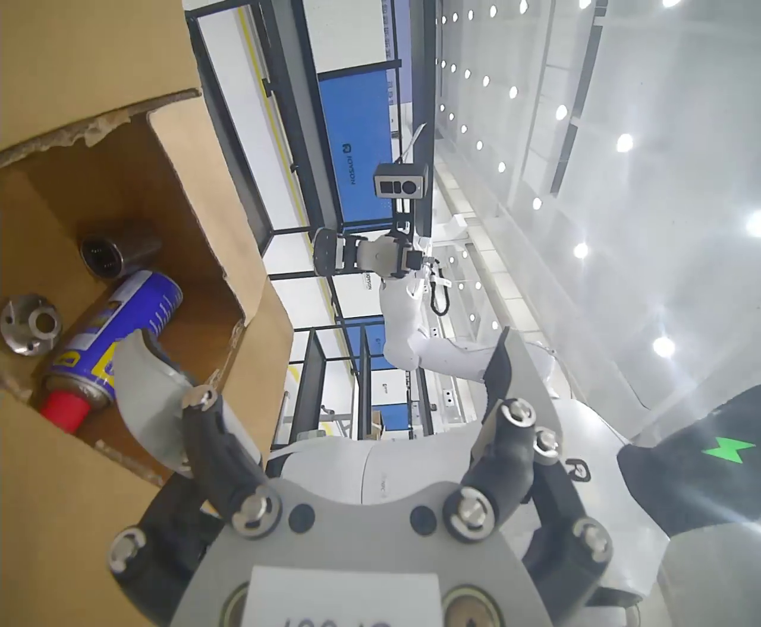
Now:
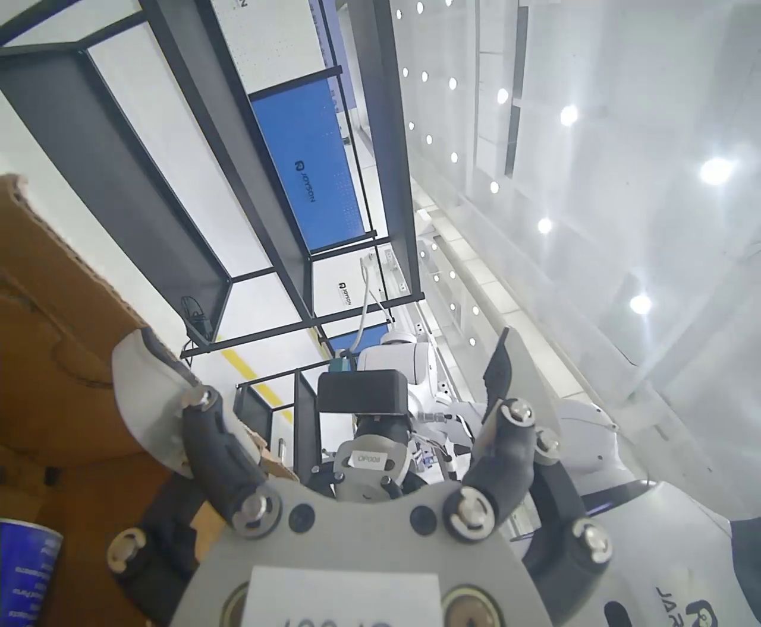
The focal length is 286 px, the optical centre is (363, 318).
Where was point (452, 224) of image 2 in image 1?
[487, 234]
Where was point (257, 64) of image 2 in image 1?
[329, 46]
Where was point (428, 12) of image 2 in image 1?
[500, 17]
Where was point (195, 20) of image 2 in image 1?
[290, 11]
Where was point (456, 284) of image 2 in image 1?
[480, 295]
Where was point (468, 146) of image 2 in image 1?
[517, 158]
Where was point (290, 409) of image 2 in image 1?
[298, 366]
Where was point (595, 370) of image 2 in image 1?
[603, 404]
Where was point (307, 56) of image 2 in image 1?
[372, 45]
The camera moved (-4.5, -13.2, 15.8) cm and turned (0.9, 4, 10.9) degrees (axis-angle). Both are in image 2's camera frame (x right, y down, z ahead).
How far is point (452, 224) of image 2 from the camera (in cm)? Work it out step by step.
In image 1: (487, 234)
Lens distortion: small
Without the rotation = (487, 234) rotated by (-0.9, -4, -10.9) degrees = (447, 221)
Disparity in x = 447 - 452 = -5 px, too small to triangulate
Depth by eye ≈ 584.4 cm
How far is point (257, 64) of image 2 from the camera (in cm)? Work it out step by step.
In image 1: (329, 46)
Lens distortion: too large to triangulate
Depth by eye ≈ 202.9 cm
